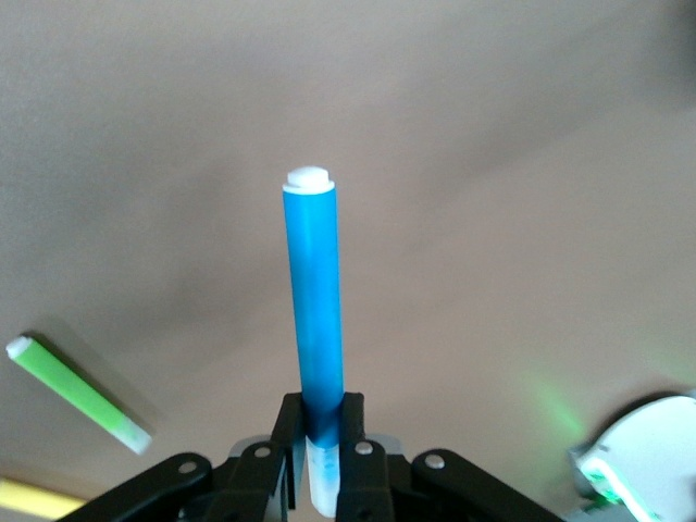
Need depth of the blue marker located at (313, 305) from the camera.
Options: 5 in | 16 in | 9 in | 3 in

5 in

I'm wondering how far the surface at (378, 60) is from the blue marker located at (313, 305).
Options: 14 in | 7 in | 1 in | 3 in

7 in

Now find how far the surface at (16, 308) is from the surface at (208, 325).
Options: 3 in | 5 in

5 in

i need the depth for the surface at (208, 325)
Options: 12 in | 5 in | 8 in

12 in

The surface at (16, 308) and the surface at (405, 311): which of them is farther from the lens?
Options: the surface at (405, 311) | the surface at (16, 308)

the surface at (405, 311)

